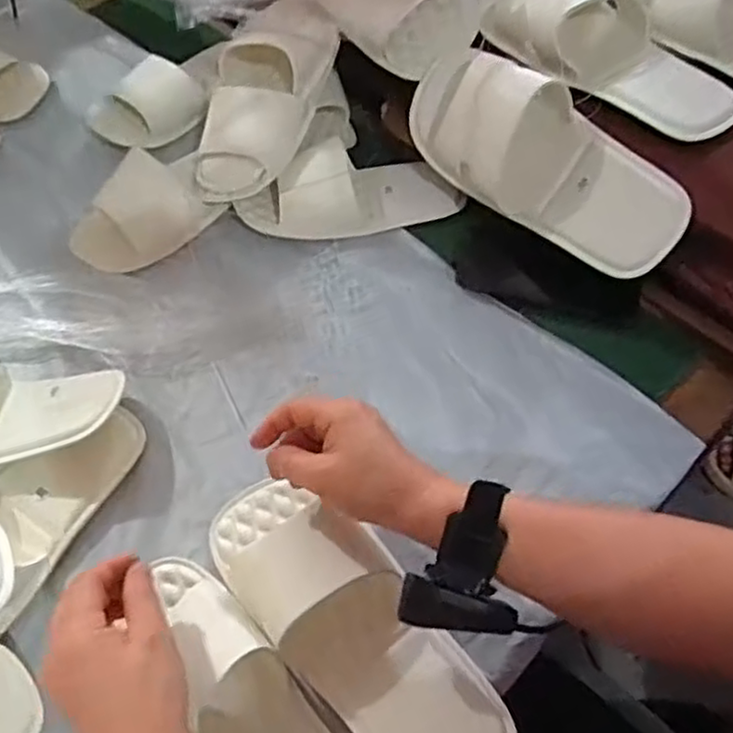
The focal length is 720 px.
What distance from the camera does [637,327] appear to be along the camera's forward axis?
0.644 m

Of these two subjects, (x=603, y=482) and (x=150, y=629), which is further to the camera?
(x=603, y=482)

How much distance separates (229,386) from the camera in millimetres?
620

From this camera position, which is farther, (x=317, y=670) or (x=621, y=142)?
(x=621, y=142)

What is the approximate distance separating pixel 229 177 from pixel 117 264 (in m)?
0.137

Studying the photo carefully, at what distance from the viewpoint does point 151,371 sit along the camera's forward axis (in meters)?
0.624

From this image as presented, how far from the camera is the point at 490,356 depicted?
0.634 meters

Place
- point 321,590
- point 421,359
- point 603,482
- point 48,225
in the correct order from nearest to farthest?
point 321,590, point 603,482, point 421,359, point 48,225

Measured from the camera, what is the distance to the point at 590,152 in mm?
608

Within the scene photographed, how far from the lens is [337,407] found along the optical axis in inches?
18.19

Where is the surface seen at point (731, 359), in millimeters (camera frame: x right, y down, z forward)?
(310, -6, 618)

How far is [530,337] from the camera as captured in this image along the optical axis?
0.638 meters

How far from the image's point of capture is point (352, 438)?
0.451m

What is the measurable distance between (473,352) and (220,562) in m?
0.277

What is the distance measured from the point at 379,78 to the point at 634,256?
1.089 ft

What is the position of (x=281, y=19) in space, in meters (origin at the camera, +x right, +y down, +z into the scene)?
(-0.086, -0.347, 0.713)

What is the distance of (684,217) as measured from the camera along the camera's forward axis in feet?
1.874

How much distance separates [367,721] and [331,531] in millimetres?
123

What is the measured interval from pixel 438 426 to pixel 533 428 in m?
0.078

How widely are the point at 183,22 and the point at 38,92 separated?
0.230 metres

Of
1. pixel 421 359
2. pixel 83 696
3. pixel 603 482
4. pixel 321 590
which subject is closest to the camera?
pixel 83 696

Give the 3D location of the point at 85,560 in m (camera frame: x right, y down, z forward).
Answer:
(-0.214, 0.148, 0.539)

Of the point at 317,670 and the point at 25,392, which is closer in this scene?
the point at 317,670
